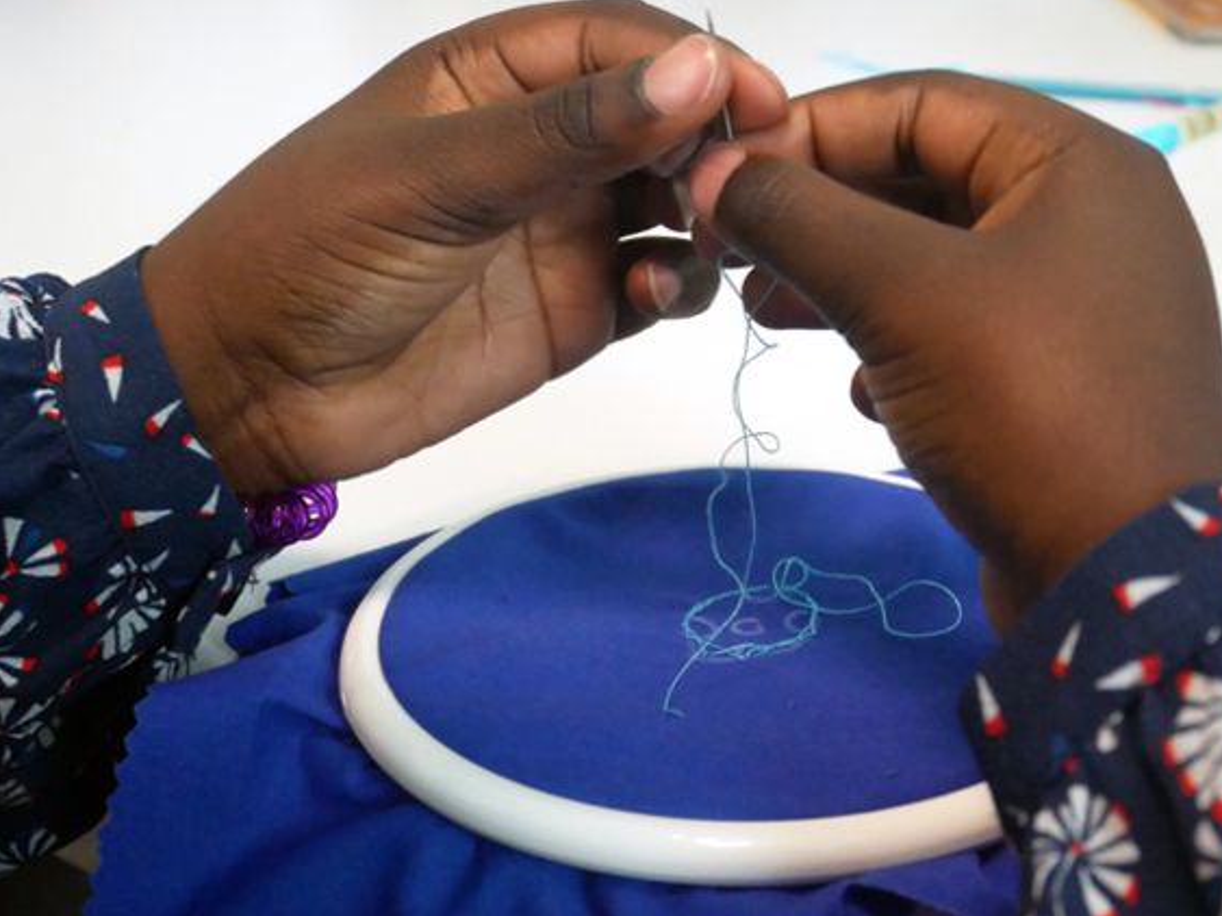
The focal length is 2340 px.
distance camera the purple beaded bracelet at column 291, row 515
Reply in plain English.
Answer: The purple beaded bracelet at column 291, row 515 has a depth from the camera of 591 mm.
How far away does the shirt cuff at column 142, row 441 sit from the point where this was shot? Reply in plain English.
Answer: Along the camera's viewing axis, the shirt cuff at column 142, row 441 is 559 mm out.
which is deeper the blue pencil at column 1127, row 90 or the embroidery hoop at column 632, row 830
Reply in plain English.
Answer: Seen from the camera, of the blue pencil at column 1127, row 90 and the embroidery hoop at column 632, row 830 the further one is the blue pencil.
So how far away from us is pixel column 747, row 621 in this picture? Reply in plain English.
Answer: In this image, the depth of pixel column 747, row 621 is roughly 536 mm.
which is nearer, pixel column 44, row 350 or pixel column 556, row 775
Reply in plain English.
Answer: Of pixel column 556, row 775 and pixel column 44, row 350, the one nearer the lens is pixel column 556, row 775.
Can you estimate how far the blue pencil at column 1127, row 90 is from the embroidery hoop at column 632, row 830? Reply in plain English.
Answer: A string stretched from the embroidery hoop at column 632, row 830 to the blue pencil at column 1127, row 90 would measure 460 mm.
Find the depth of pixel column 545, row 354. Reply in plain English.
Answer: From where the picture was taken, pixel column 545, row 354 is about 625 mm away.
